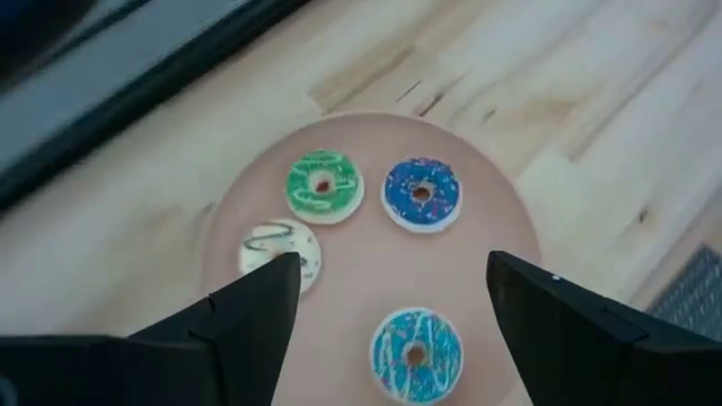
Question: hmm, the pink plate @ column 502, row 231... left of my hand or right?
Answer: Right

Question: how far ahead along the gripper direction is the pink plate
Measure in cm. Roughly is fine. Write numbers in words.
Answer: Ten centimetres

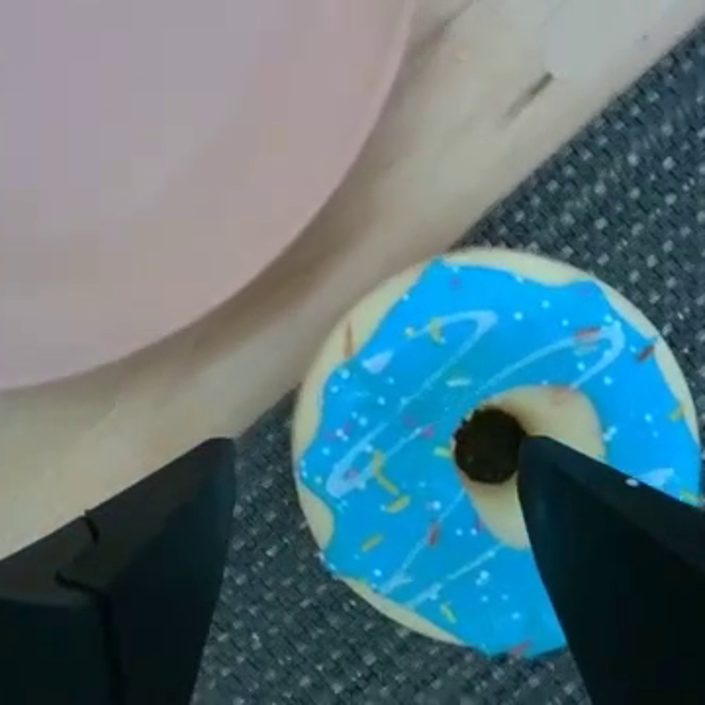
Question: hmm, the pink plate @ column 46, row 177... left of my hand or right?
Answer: Left

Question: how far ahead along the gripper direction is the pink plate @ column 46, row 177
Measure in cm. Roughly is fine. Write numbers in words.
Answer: Six centimetres

